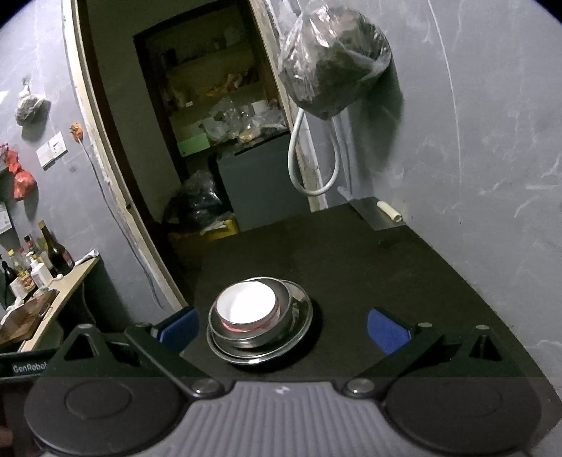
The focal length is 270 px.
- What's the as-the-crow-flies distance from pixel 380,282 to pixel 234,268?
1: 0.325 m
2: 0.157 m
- 1
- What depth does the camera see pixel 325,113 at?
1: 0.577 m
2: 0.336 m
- 1
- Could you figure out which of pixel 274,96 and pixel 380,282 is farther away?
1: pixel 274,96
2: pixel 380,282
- 1
